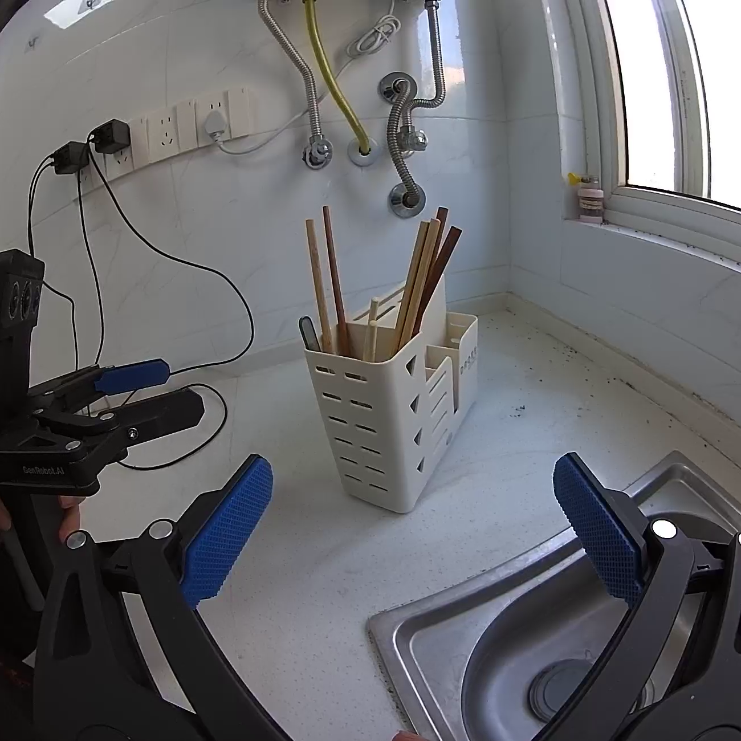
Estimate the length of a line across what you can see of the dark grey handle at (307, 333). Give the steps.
Real span: about 2.9 cm
Edges: (302, 316), (314, 351)
Span in the image = sqrt((314 - 302)^2 + (351 - 316)^2) = 37 px
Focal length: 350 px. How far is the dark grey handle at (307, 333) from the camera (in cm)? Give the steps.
Depth = focal length * real span / span in the image = 350 * 2.9 / 37 = 27.4 cm
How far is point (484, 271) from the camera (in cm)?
68.5
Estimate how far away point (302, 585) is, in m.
0.25
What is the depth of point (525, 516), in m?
0.29
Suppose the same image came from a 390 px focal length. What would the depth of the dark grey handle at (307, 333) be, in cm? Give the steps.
Depth = focal length * real span / span in the image = 390 * 2.9 / 37 = 30.6 cm
